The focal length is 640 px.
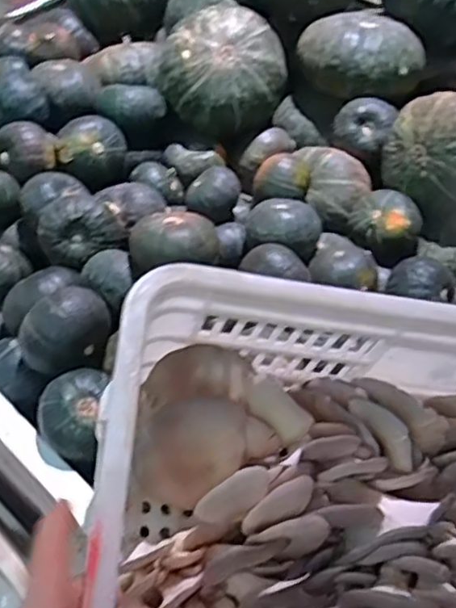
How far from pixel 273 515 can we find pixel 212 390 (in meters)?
0.11

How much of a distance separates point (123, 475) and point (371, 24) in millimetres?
851

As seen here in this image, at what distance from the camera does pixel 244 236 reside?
0.81m

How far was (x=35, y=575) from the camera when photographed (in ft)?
1.07

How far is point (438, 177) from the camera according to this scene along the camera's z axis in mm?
829

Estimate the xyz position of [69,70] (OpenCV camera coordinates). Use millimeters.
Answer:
(-231, -340, 944)

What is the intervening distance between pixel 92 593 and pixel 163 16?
102.0cm

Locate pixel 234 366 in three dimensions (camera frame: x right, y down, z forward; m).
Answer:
(0.005, 0.051, 0.525)

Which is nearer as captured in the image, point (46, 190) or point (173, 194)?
point (46, 190)

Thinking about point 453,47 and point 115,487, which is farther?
point 453,47

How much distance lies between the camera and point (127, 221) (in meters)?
0.81

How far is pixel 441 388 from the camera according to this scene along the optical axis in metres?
0.59

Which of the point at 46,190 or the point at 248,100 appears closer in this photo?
the point at 46,190

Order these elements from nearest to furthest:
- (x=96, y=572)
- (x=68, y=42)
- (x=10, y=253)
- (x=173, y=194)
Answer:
(x=96, y=572), (x=10, y=253), (x=173, y=194), (x=68, y=42)

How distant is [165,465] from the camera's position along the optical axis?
495 mm

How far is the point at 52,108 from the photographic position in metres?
0.93

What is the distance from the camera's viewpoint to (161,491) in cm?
50.8

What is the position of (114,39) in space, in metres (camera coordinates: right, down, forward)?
(-0.204, -0.474, 1.160)

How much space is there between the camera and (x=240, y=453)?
0.50 m

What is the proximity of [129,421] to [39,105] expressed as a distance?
26.24 inches

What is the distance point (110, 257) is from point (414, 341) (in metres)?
0.34

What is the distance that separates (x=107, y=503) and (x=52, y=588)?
50 mm

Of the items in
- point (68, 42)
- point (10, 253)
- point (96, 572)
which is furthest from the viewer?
point (68, 42)
